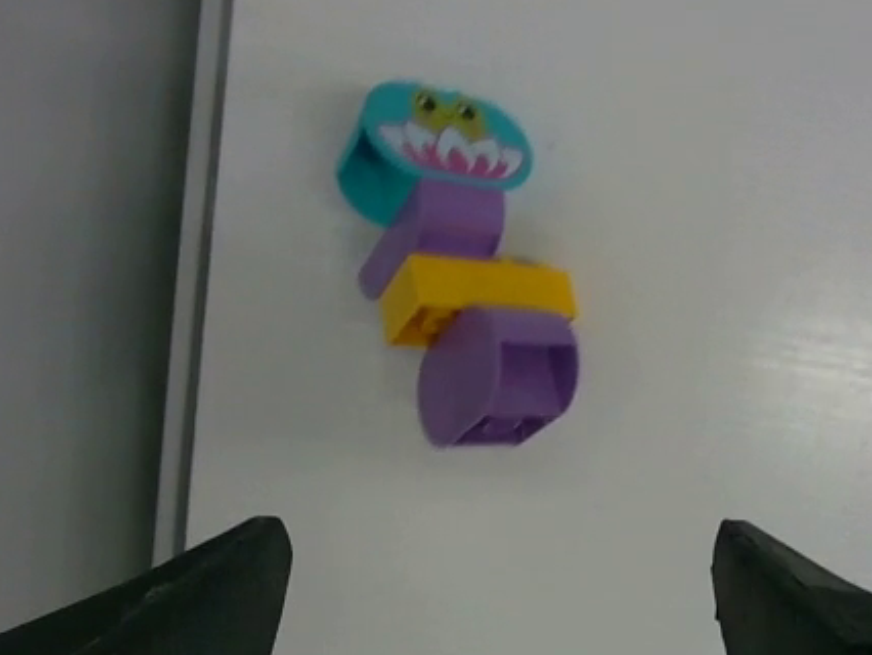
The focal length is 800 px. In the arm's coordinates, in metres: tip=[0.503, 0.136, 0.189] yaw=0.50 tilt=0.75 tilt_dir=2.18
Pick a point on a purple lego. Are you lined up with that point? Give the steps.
Purple lego: at (496, 379)
Spot straight below the gripper: (562, 426)
Error right in the picture ≈ -0.015 m
Error up in the picture ≈ 0.024 m
Picture right, in the arm's axes = (cos(yaw), sin(yaw)) = (cos(0.50), sin(0.50)) = (0.878, 0.479)
Picture up, in the arm's axes = (-sin(yaw), cos(yaw)) = (-0.479, 0.878)
Move = error right · picture right + error up · picture up = -0.015 · (0.878, 0.479) + 0.024 · (-0.479, 0.878) = (-0.025, 0.014) m
Target = tip + move = (0.503, 0.136) + (-0.025, 0.014) = (0.478, 0.150) m
Length of the move = √((-0.025)² + 0.014²) = 0.029 m
Lined up (within 0.02 m)? 0.029 ≥ 0.02, so no
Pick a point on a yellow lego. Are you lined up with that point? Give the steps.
Yellow lego: at (432, 287)
Spot straight below the gripper: (562, 426)
Error right in the picture ≈ -0.038 m
Error up in the picture ≈ 0.053 m
Picture right, in the arm's axes = (cos(yaw), sin(yaw)) = (cos(0.50), sin(0.50)) = (0.878, 0.479)
Picture up, in the arm's axes = (-sin(yaw), cos(yaw)) = (-0.479, 0.878)
Move = error right · picture right + error up · picture up = -0.038 · (0.878, 0.479) + 0.053 · (-0.479, 0.878) = (-0.059, 0.028) m
Target = tip + move = (0.503, 0.136) + (-0.059, 0.028) = (0.444, 0.164) m
Length of the move = √((-0.059)² + 0.028²) = 0.065 m
Lined up (within 0.02 m)? 0.065 ≥ 0.02, so no
